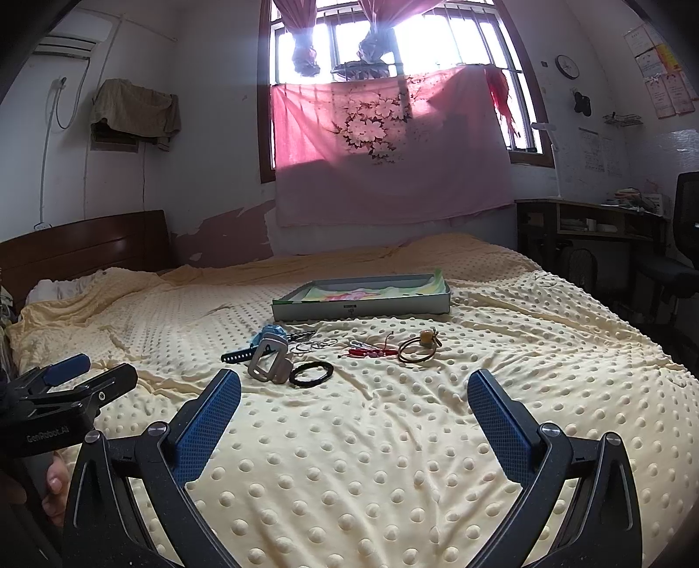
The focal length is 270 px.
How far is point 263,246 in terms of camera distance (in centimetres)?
158.9

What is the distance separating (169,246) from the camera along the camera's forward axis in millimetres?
1648

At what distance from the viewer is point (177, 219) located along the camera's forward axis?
1645 millimetres

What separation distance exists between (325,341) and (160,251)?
178.1 centimetres

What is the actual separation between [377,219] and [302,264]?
0.468 m

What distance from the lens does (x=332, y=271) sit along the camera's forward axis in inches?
48.83

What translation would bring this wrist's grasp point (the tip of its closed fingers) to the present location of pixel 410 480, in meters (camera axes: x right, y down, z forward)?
(0.042, 0.099, 0.030)

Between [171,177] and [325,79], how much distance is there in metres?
1.309

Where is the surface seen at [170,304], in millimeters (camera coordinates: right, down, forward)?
(-600, 33, 744)

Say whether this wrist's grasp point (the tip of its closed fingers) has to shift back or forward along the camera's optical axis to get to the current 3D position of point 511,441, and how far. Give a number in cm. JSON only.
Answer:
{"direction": "back", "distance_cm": 6.4}

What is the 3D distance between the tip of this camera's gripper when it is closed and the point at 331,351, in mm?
249

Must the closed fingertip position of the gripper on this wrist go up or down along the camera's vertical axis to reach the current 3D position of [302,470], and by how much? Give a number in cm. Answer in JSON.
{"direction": "down", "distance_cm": 9.1}

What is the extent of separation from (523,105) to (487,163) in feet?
1.908

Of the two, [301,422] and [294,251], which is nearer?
[301,422]

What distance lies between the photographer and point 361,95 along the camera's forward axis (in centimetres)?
123.7

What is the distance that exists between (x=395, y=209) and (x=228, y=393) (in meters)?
1.392

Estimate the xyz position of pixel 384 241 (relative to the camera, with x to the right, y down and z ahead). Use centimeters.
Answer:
(17.8, -28.7, 143.6)

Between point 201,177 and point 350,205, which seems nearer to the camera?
point 350,205

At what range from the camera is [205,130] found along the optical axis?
1417mm

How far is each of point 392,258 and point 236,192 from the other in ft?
3.541

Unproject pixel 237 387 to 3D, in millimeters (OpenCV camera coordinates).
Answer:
(-50, 40, 105)

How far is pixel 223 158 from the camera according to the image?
146.2 cm

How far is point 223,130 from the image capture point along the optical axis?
55.33 inches

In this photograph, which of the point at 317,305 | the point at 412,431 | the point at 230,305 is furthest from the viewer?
the point at 230,305

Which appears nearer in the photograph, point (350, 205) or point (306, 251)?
point (350, 205)

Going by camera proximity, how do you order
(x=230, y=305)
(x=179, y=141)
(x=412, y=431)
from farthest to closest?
(x=179, y=141), (x=230, y=305), (x=412, y=431)

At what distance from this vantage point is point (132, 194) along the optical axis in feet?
4.220
